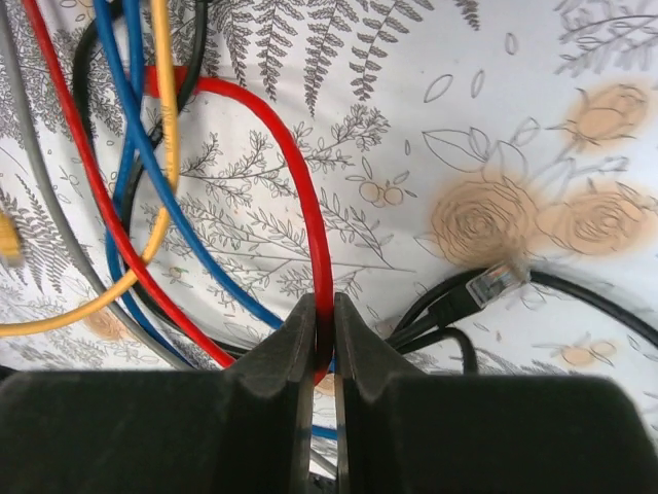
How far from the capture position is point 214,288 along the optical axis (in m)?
0.243

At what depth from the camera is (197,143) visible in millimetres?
192

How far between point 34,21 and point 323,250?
0.576 ft

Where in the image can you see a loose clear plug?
[496, 278]

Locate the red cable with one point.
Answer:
(308,206)

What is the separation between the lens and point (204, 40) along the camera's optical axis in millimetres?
162

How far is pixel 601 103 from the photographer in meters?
0.129

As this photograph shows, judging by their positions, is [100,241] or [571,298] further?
[100,241]

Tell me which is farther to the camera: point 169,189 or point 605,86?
point 169,189

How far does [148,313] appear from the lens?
0.909ft

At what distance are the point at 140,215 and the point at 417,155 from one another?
0.534 feet

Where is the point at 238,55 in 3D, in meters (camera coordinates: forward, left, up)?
(0.163, 0.037, 0.080)

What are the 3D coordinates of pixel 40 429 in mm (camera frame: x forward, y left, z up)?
(31, 23, -14)

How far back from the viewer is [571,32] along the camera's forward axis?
123mm

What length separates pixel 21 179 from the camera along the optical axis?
254 mm

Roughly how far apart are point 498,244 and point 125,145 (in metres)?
0.184

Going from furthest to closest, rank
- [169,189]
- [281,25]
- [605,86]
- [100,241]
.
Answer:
[100,241]
[169,189]
[281,25]
[605,86]

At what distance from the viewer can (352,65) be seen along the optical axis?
0.150 m

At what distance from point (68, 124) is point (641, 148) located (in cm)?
26.0
